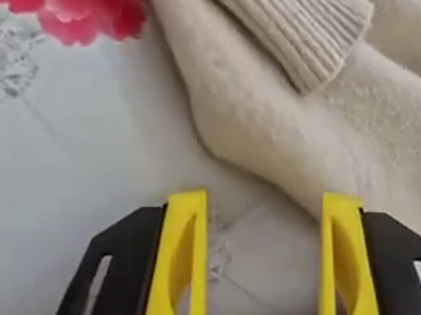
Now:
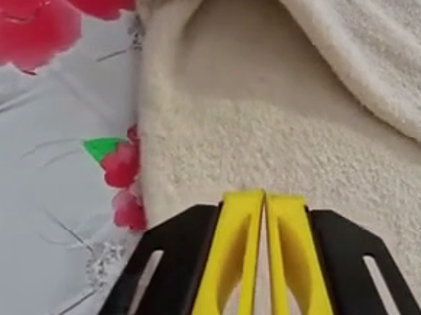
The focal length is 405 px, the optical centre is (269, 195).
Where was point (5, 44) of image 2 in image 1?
out of view
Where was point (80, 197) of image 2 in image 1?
out of view
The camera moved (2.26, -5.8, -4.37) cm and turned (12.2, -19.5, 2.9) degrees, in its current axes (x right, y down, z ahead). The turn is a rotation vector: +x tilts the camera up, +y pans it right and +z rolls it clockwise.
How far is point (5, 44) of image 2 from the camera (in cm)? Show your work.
Match in image 1: out of view, so can't triangulate
Depth ≈ 20.9 cm
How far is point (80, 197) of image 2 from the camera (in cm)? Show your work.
Match in image 1: out of view, so can't triangulate
Depth ≈ 21.2 cm
